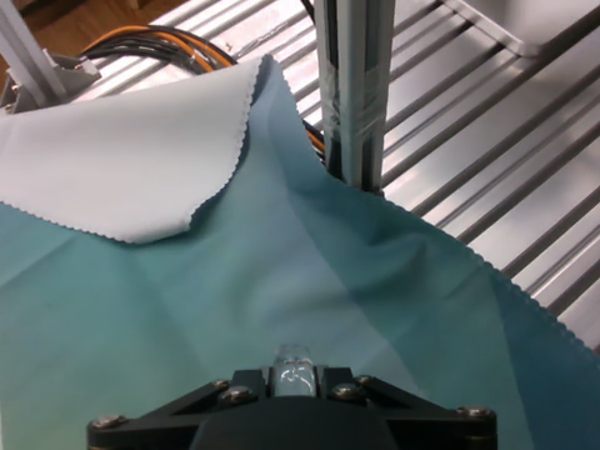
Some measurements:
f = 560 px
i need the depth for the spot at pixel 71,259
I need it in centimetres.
45.5 centimeters
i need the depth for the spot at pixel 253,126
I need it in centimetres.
48.4 centimeters
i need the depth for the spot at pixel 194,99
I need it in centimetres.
48.5 centimeters
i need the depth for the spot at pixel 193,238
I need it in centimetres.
45.7 centimeters
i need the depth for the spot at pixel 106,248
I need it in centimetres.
45.7 centimeters
